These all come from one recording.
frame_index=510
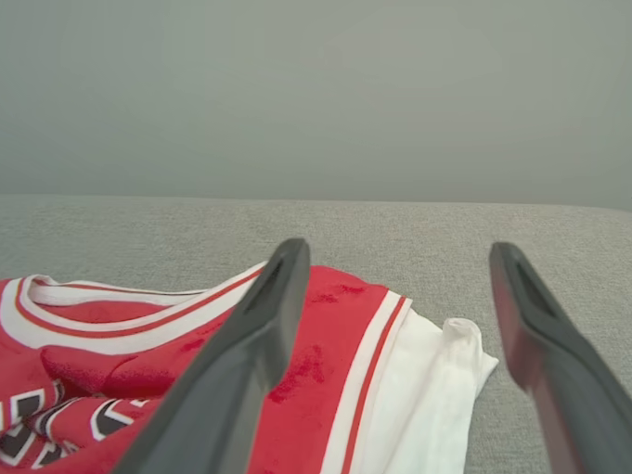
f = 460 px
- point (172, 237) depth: 34 cm
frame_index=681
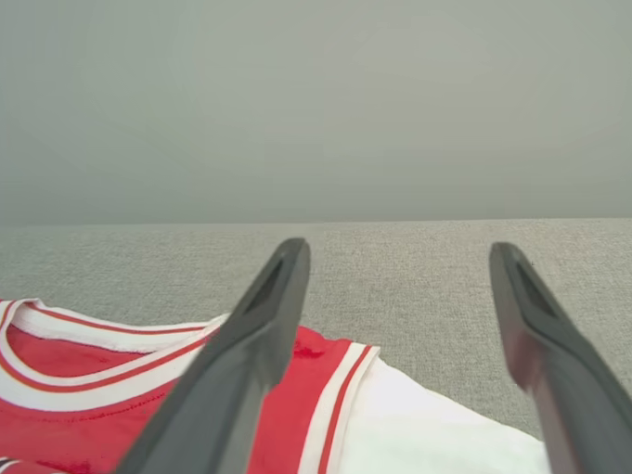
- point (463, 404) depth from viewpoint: 22 cm
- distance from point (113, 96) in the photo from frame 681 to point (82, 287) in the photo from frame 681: 31 cm
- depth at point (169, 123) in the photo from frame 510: 57 cm
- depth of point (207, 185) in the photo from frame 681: 59 cm
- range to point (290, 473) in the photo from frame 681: 20 cm
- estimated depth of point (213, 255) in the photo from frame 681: 34 cm
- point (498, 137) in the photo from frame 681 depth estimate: 48 cm
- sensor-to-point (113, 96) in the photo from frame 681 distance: 55 cm
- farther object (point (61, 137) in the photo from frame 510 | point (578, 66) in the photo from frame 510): Point (61, 137) in the photo from frame 510
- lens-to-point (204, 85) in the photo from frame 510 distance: 53 cm
